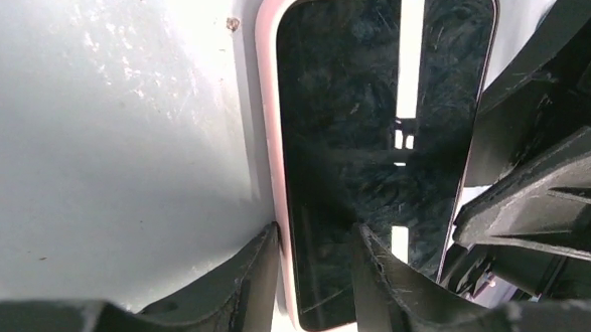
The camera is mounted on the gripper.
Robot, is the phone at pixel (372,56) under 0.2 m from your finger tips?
Yes
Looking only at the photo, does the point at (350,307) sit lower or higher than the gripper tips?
Lower
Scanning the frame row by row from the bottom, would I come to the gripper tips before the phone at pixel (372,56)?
Yes
